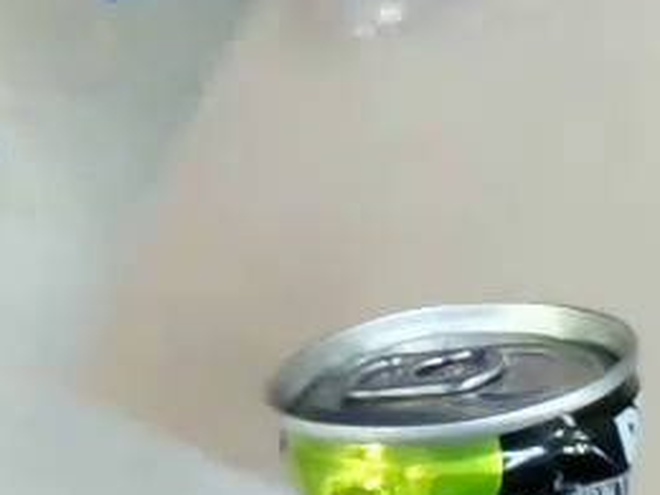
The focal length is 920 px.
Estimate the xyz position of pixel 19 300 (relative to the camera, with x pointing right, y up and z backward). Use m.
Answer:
(-0.428, -0.066, -1.217)

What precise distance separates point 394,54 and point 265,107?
0.146 feet

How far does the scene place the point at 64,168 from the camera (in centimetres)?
119.4

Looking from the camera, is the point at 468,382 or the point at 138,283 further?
the point at 138,283

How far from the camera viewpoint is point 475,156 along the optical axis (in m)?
0.296

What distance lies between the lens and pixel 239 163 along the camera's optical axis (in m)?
0.297

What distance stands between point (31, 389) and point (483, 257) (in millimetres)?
1060

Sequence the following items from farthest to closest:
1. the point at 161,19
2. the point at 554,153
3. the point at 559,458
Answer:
the point at 161,19, the point at 554,153, the point at 559,458

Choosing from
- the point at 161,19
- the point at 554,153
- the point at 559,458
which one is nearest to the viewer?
the point at 559,458

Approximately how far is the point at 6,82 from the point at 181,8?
256 millimetres

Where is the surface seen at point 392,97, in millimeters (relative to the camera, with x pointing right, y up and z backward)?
(19, 48, -293)

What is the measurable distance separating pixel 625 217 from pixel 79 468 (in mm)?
1099

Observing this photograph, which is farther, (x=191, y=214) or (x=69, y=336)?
(x=69, y=336)

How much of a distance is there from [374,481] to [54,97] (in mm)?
1159

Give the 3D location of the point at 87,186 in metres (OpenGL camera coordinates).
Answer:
(-0.322, 0.084, -1.196)

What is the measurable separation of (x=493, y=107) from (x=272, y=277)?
91mm

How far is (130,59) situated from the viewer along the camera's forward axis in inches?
46.23

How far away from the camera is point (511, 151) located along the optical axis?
29.5 cm

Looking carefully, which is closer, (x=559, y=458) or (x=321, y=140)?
(x=559, y=458)

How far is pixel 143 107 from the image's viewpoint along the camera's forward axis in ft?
3.881

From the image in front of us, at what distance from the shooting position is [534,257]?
0.984 ft

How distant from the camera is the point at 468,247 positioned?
300 mm

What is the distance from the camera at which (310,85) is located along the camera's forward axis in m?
0.293
